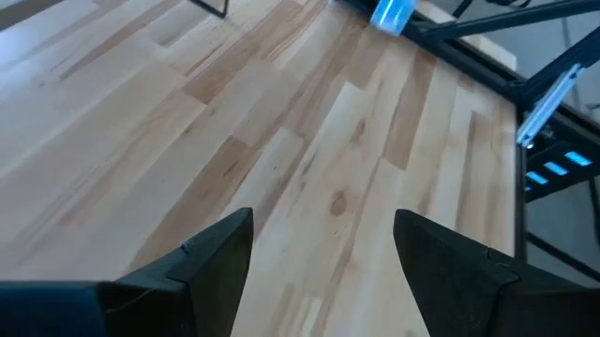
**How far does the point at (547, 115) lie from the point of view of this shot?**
about 52.6 cm

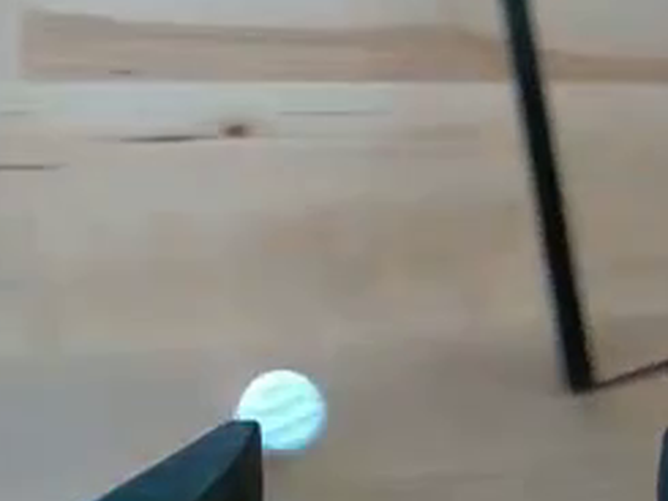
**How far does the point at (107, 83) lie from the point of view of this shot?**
about 29.7 cm

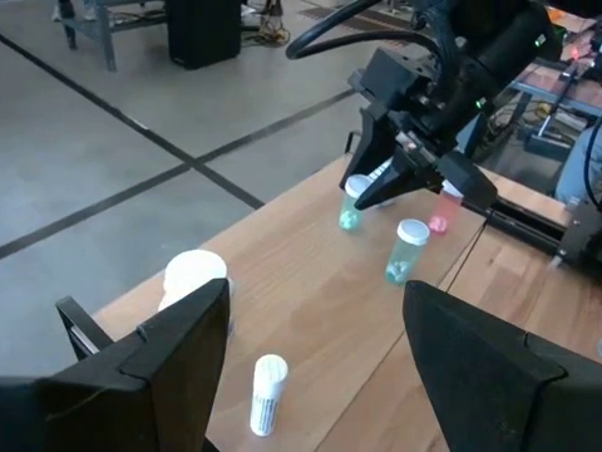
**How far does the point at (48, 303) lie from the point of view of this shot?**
about 139.1 cm

